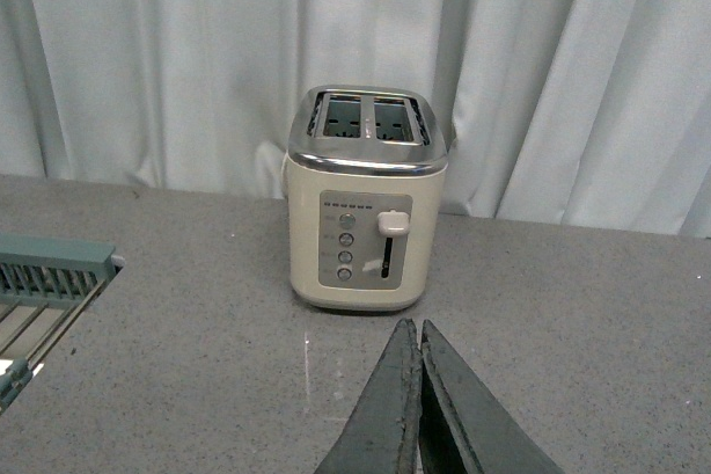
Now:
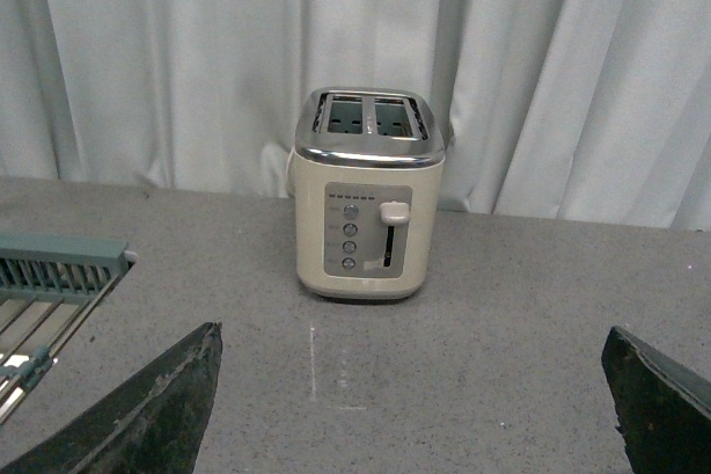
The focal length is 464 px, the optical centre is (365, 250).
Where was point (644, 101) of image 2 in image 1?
[655, 104]
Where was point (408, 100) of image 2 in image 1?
[409, 100]
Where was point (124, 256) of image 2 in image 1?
[111, 261]
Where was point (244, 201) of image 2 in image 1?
[238, 202]
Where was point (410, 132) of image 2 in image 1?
[411, 135]
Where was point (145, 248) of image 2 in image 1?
[133, 252]
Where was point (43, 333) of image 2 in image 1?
[26, 339]
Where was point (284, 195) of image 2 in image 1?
[279, 196]
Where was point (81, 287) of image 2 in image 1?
[67, 292]
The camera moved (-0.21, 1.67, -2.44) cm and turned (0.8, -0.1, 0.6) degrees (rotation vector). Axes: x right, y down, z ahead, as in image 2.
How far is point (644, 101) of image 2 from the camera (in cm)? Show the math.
Same point in image 1: (655, 104)
Lens distortion: small
Without the rotation = (655, 104) rotated by (-0.8, 0.1, -0.6) degrees = (653, 108)
Parallax in x = 653 - 644 = 9 px, too small to triangulate
Depth ≈ 61.4 cm
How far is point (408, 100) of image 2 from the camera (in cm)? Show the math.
Same point in image 1: (409, 100)
Lens distortion: small
Without the rotation = (409, 100) rotated by (-0.8, 0.1, -0.6) degrees = (408, 107)
Parallax in y = 107 - 100 = 7 px, too small to triangulate
Depth ≈ 57.8 cm
